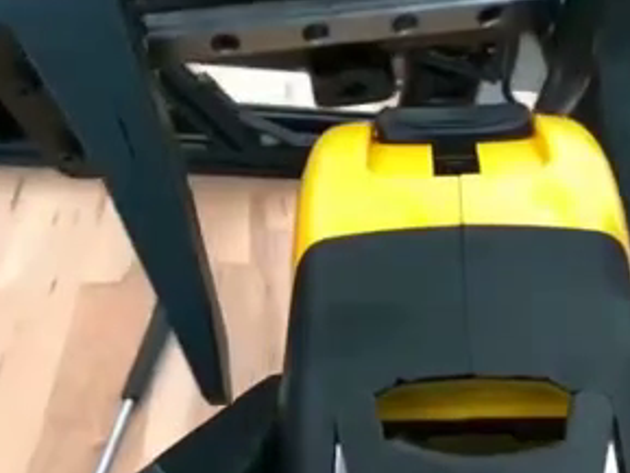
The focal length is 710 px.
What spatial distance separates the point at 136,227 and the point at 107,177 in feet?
0.036

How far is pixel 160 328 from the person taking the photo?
37.2 centimetres

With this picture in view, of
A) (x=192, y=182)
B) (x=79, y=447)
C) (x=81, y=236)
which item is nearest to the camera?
(x=79, y=447)

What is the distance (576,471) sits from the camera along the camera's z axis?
0.073 metres

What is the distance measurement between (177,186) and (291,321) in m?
0.061

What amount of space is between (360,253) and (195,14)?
9.2 centimetres

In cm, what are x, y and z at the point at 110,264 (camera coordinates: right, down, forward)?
(-11.7, 1.7, 42.5)

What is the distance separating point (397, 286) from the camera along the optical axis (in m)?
0.087

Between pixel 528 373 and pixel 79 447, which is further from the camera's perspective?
pixel 79 447

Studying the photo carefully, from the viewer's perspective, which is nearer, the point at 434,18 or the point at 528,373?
the point at 528,373

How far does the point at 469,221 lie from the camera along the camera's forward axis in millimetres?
90

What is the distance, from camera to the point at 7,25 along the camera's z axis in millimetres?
142

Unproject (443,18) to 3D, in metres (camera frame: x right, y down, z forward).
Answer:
(0.030, -0.049, 0.160)

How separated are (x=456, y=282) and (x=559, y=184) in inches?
0.83

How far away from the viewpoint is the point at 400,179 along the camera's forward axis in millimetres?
96

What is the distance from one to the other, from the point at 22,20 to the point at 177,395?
23.4 centimetres

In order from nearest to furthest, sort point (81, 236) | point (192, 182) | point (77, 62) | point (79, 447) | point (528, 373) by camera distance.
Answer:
point (528, 373) → point (77, 62) → point (79, 447) → point (81, 236) → point (192, 182)

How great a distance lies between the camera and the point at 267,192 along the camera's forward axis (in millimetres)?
504

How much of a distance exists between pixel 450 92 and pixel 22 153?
0.393 m

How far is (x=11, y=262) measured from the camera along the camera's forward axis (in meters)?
0.420

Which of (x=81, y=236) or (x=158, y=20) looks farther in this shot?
(x=81, y=236)

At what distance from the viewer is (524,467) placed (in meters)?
0.073

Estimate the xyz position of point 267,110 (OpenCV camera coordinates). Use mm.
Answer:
(-35, -98, 563)
